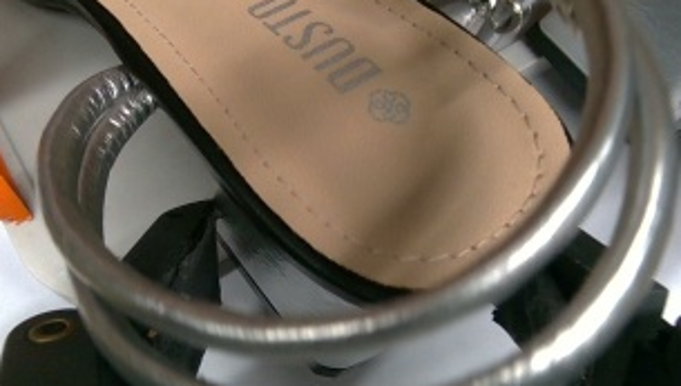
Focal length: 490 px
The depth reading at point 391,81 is 83 mm.
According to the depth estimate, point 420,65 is 85 mm from the camera.
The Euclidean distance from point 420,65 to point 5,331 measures 112 mm.
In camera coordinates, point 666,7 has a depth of 130 mm.
